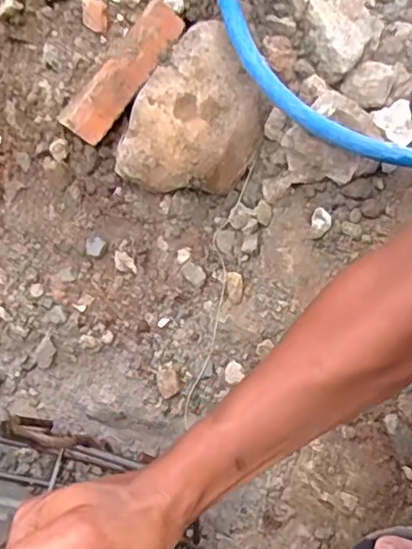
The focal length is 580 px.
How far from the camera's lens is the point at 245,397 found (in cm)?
34.1

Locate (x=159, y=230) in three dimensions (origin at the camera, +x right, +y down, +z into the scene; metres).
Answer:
(-0.060, -0.057, 0.760)

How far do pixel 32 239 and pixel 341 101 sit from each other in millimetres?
437

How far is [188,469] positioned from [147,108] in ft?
1.573

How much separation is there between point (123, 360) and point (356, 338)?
18.82 inches

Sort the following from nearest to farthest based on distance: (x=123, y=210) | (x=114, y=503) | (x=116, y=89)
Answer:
(x=114, y=503), (x=116, y=89), (x=123, y=210)

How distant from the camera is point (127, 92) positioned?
69.8cm

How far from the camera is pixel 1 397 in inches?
30.84

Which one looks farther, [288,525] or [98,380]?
[98,380]

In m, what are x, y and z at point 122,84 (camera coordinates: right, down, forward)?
(-0.097, -0.222, 0.693)

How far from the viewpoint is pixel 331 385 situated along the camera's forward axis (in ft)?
1.087

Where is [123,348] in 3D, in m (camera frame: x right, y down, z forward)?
(-0.108, 0.098, 0.756)

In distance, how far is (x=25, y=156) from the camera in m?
0.796

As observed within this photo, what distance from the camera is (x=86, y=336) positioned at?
0.750 meters

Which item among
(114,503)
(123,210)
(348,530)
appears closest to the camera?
(114,503)

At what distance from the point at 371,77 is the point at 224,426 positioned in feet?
1.802

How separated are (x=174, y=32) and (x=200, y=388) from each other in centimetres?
43.2

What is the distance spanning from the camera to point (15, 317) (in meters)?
0.758

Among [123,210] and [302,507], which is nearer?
[302,507]

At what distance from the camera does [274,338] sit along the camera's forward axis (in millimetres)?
694

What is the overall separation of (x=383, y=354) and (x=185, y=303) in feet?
1.423

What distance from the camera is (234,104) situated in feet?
2.264
